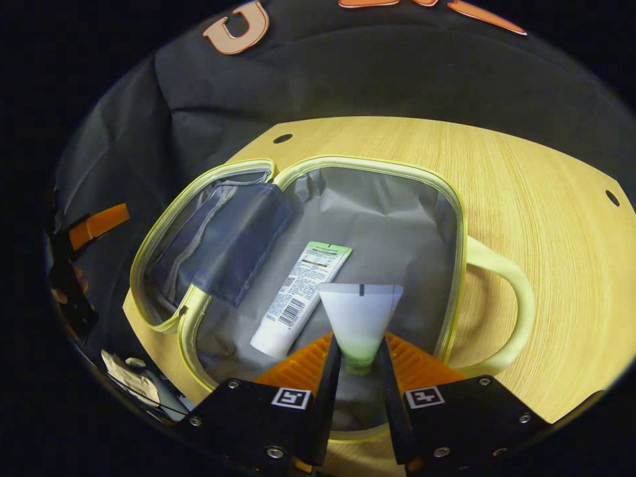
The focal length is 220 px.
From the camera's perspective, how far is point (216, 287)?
18.5cm

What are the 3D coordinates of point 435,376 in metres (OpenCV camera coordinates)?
(0.051, 0.074, 0.068)

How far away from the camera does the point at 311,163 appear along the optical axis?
240 mm

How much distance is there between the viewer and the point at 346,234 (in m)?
0.242

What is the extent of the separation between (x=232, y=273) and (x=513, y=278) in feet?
0.799

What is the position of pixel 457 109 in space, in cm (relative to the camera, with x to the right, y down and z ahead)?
(26.9, -31.4, 29.2)

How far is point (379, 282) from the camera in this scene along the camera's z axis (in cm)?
19.6

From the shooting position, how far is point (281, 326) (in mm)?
166

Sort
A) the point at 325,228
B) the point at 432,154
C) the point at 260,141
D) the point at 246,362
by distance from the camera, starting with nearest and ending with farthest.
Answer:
the point at 246,362 < the point at 325,228 < the point at 432,154 < the point at 260,141

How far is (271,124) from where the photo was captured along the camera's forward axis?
566 millimetres

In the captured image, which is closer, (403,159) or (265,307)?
(265,307)

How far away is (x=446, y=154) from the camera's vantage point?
0.280 metres

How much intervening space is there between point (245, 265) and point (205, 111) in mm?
678

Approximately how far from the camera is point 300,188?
256mm

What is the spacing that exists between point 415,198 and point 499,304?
159 mm

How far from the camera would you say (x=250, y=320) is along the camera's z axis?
0.659 feet

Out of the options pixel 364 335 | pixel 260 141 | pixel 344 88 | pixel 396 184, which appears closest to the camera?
pixel 364 335

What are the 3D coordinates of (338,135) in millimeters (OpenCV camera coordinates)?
(35, -247, 402)

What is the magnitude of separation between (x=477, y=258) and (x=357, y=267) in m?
0.117

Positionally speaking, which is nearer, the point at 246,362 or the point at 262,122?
the point at 246,362

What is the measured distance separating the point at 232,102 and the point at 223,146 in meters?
0.183

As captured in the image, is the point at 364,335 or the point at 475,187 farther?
the point at 475,187

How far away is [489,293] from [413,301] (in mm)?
84
